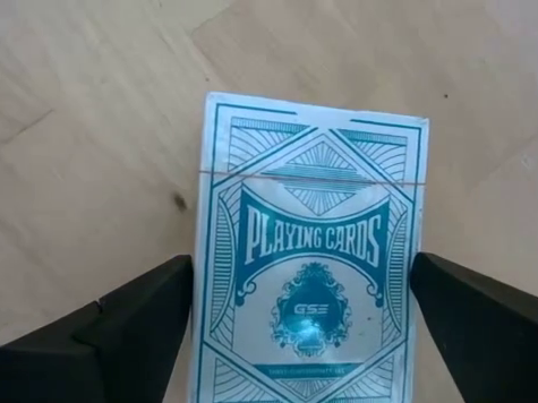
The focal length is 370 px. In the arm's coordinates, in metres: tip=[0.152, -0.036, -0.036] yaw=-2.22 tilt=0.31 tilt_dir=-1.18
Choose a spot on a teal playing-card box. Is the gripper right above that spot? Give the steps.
Teal playing-card box: at (307, 245)
Going straight down, the gripper lands at: (302, 267)
Gap right in the image ≈ 0.000 m
Gap up in the image ≈ 0.009 m
Image right, in the arm's axes = (cos(yaw), sin(yaw)) = (cos(-2.22), sin(-2.22)) = (-0.605, -0.797)
Image up, in the arm's axes = (-sin(yaw), cos(yaw)) = (0.797, -0.605)
Move = gap right * image right + gap up * image up = 0.000 * (-0.605, -0.797) + 0.009 * (0.797, -0.605) = (0.007, -0.005) m
New position = tip + move = (0.152, -0.036) + (0.007, -0.005) = (0.159, -0.041) m
Length of the move = sqrt(0.007^2 + (-0.005)^2) = 0.009 m
Lined up (within 0.02 m)? 0.009 < 0.02, so yes
